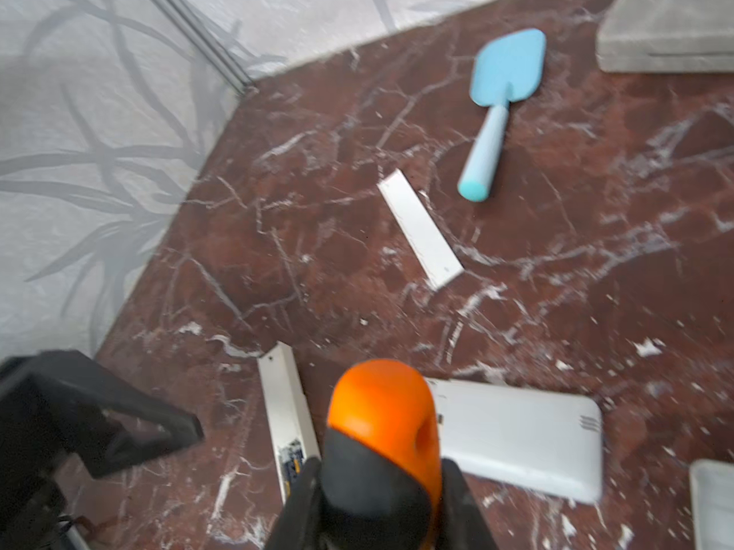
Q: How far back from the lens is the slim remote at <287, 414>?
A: roughly 34.1 cm
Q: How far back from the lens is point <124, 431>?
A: roughly 21.1 cm
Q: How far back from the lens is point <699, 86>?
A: roughly 28.9 cm
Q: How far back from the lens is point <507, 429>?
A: roughly 24.8 cm
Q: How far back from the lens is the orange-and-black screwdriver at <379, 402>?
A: roughly 7.3 cm
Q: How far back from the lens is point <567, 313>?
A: roughly 27.4 cm
